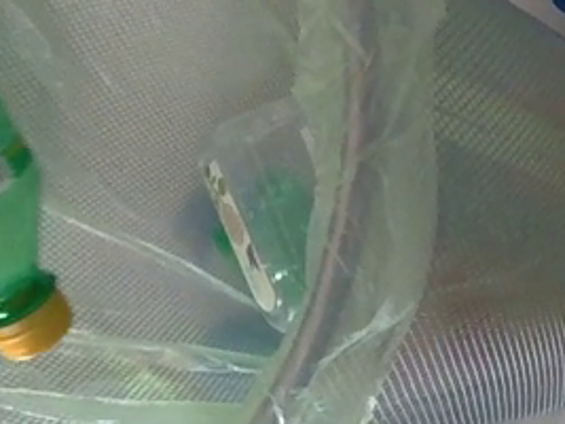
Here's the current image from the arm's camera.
Let me know the depth of the surface at [225, 85]. (Unit: inches) Answer in JSON.

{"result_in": 18.2}

Let me know the depth of the surface at [208, 280]. (Unit: inches) Answer in JSON.

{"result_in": 18.3}

Let me know the depth of the surface at [331, 395]. (Unit: inches) Answer in JSON.

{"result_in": 9.0}

Let me know the depth of the surface at [89, 177]. (Unit: inches) Answer in JSON.

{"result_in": 16.9}

Let me know the depth of the surface at [506, 104]. (Unit: inches) Answer in JSON.

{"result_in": 11.6}

